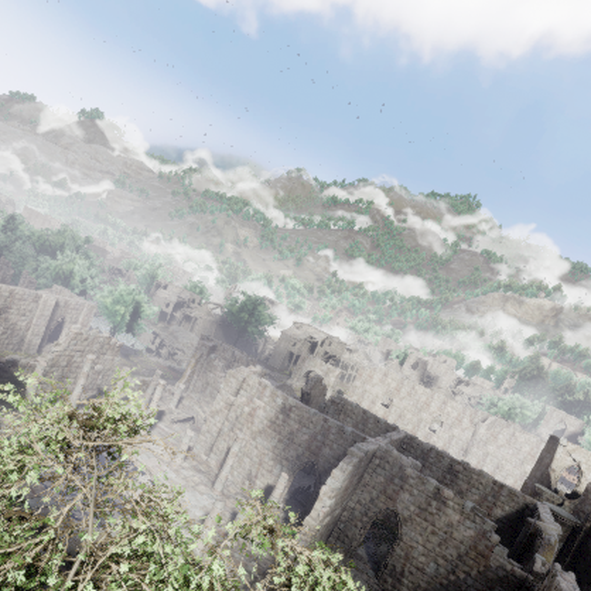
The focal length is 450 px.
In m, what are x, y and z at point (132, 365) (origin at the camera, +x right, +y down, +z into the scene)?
(-19.26, 8.37, 50.56)

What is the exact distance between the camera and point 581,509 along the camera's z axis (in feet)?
102

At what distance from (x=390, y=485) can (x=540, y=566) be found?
7538 millimetres

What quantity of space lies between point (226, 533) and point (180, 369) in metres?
37.4

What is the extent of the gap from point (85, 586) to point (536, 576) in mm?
24149

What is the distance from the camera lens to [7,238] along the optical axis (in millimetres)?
68671

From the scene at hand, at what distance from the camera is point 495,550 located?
22752 mm

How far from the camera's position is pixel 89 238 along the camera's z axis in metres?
65.0

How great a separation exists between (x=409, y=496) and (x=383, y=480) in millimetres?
1556

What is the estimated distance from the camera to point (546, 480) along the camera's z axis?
39.5 m

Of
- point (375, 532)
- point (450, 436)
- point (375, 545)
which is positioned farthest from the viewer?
point (450, 436)

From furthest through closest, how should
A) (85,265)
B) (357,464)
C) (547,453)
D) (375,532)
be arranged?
1. (85,265)
2. (547,453)
3. (375,532)
4. (357,464)

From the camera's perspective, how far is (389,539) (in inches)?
1218

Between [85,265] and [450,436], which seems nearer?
[85,265]

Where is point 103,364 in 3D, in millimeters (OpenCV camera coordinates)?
(-14464, 5251, 32204)

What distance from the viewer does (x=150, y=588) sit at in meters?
4.49

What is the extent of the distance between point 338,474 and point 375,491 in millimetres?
4571

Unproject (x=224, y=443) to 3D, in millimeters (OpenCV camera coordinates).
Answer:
(-4984, 10248, 29809)

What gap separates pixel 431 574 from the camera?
929 inches

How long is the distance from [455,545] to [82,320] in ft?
123

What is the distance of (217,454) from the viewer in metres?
29.9

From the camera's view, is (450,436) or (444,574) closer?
(444,574)

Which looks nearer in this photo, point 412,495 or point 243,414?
point 412,495
